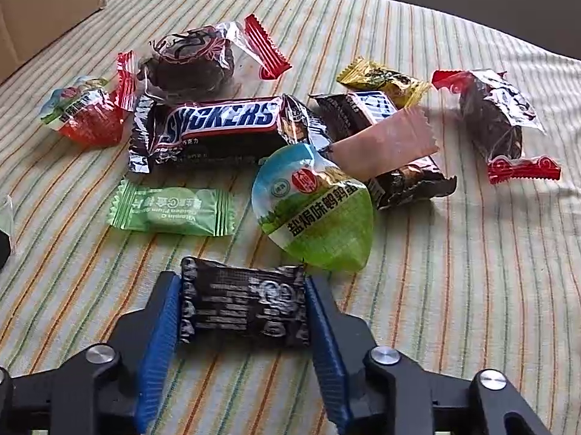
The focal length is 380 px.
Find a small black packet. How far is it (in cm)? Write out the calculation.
Position in the image: (246, 303)
Opposite edges: (243, 337), (246, 268)
Size in the image = sqrt((246 - 243)^2 + (337 - 268)^2) = 69 px
True size ≈ 2.2 cm
Distance = focal length * true size / size in the image = 380 * 2.2 / 69 = 12.1 cm
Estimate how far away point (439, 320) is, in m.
0.115
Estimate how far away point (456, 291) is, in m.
0.121
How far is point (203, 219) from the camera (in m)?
0.139
